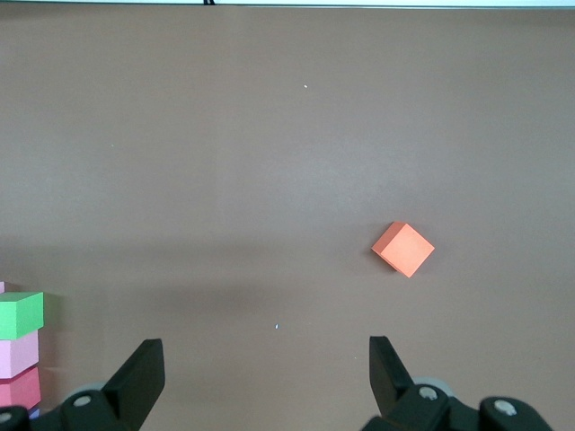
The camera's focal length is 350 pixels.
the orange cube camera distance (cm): 53
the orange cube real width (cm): 8
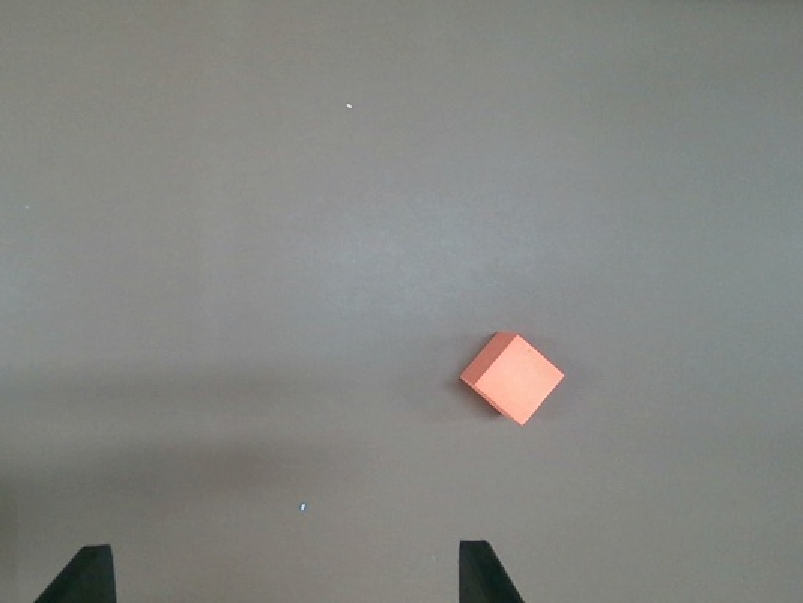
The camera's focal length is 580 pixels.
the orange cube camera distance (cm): 53
